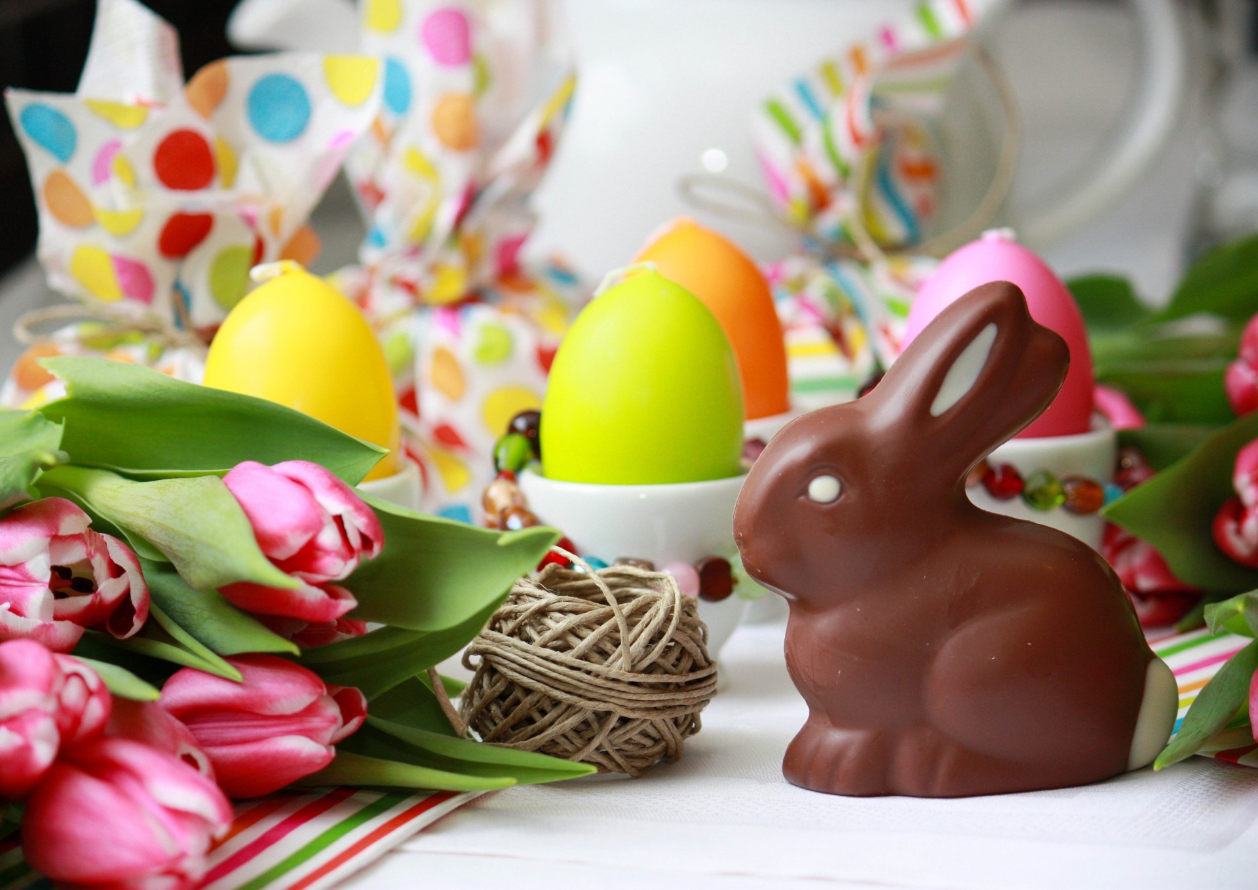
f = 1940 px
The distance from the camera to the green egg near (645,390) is 18.1 inches.
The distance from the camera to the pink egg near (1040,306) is 19.4 inches.
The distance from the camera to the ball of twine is 15.8 inches.
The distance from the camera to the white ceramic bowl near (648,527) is 18.2 inches.
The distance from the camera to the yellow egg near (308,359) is 18.2 inches.
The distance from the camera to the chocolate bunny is 15.7 inches.
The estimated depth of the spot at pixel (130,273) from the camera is 22.2 inches.
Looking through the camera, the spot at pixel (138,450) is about 15.8 inches away.
